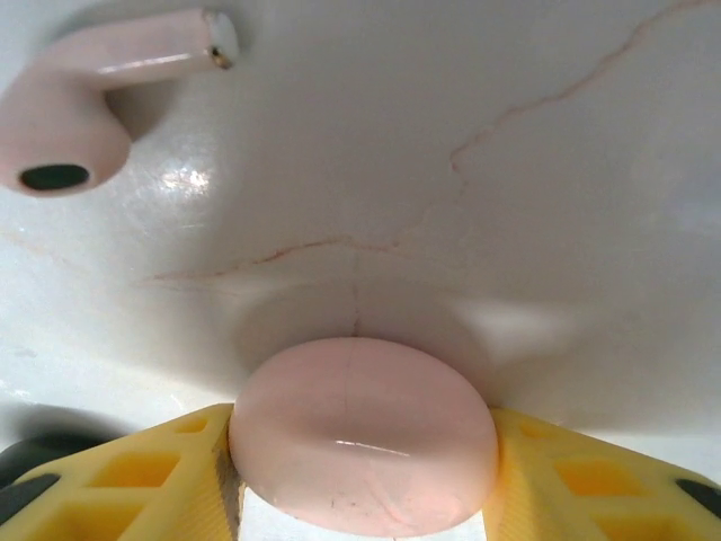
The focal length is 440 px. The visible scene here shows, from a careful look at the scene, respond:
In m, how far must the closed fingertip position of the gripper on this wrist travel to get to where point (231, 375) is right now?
0.031

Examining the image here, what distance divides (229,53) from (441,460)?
66 mm

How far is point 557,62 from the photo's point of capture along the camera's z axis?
0.048 meters

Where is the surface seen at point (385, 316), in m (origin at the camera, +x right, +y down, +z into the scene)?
(0.005, 0.008, 0.077)

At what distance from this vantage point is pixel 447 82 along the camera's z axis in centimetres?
5.1

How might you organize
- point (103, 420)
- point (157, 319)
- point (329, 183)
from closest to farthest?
1. point (329, 183)
2. point (157, 319)
3. point (103, 420)

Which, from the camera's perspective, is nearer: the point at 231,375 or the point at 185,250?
the point at 185,250

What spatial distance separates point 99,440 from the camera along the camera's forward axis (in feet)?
0.397

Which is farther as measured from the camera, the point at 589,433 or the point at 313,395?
the point at 589,433

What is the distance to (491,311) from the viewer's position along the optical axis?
0.073 m

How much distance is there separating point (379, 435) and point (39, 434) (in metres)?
0.110

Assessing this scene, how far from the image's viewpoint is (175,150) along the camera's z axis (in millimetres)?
61

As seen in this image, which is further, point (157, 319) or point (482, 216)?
point (157, 319)

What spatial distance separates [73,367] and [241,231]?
6.3 centimetres

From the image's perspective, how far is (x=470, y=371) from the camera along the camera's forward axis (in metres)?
0.084

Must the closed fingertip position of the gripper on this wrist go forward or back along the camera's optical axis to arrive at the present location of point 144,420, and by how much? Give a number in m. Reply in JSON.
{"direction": "forward", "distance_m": 0.018}

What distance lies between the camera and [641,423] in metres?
0.088

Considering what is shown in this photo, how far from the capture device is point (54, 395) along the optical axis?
0.109 m

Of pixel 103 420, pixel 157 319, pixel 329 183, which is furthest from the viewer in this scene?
pixel 103 420

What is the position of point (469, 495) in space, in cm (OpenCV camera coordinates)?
(1.9, 3.8, 7.4)

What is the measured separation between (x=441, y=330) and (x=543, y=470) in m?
0.026

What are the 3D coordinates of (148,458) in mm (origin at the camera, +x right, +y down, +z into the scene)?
(-33, 30, 70)

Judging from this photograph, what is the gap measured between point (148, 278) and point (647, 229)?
0.079 metres

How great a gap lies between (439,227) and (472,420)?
3.4cm

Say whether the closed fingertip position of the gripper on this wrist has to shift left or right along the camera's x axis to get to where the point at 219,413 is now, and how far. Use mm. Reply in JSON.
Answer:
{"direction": "left", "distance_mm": 28}

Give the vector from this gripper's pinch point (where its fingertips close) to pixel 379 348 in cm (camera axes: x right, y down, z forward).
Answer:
(0.2, -2.0, -1.7)

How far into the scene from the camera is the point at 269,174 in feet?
0.201
